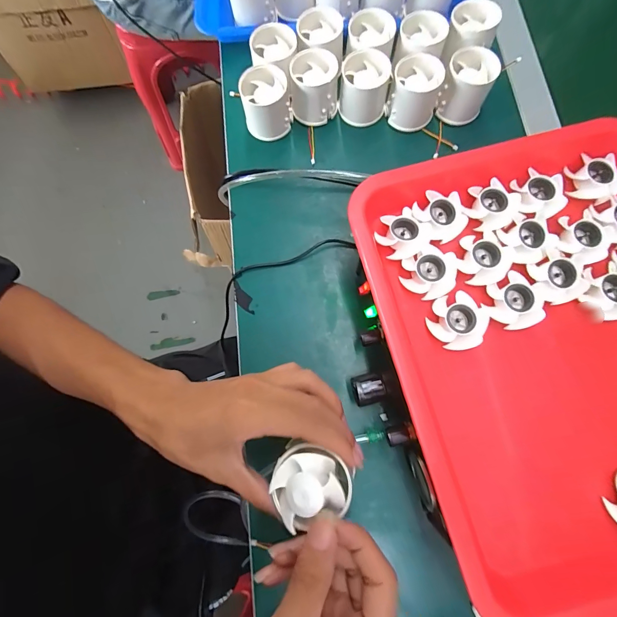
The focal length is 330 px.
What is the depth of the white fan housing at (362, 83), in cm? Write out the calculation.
Edges: (367, 48), (362, 127)
Physical size ~ 9.0 cm
Size in the image = sqrt((367 - 362)**2 + (127 - 48)**2) = 79 px
Distance = focal length * physical size / size in the image = 330 * 9.0 / 79 = 37.6 cm
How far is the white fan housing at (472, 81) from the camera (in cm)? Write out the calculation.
Edges: (485, 48), (445, 123)
Physical size ~ 9.5 cm
Size in the image = sqrt((485 - 445)**2 + (123 - 48)**2) = 85 px
Distance = focal length * physical size / size in the image = 330 * 9.5 / 85 = 36.9 cm
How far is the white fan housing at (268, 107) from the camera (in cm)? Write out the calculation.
Edges: (260, 65), (270, 141)
Physical size ~ 8.7 cm
Size in the image = sqrt((270 - 260)**2 + (141 - 65)**2) = 77 px
Distance = focal length * physical size / size in the image = 330 * 8.7 / 77 = 37.3 cm
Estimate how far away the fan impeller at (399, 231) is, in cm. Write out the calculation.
Edges: (382, 216), (414, 255)
Physical size ~ 4.3 cm
Size in the image = sqrt((414 - 382)**2 + (255 - 216)**2) = 50 px
Distance = focal length * physical size / size in the image = 330 * 4.3 / 50 = 28.4 cm
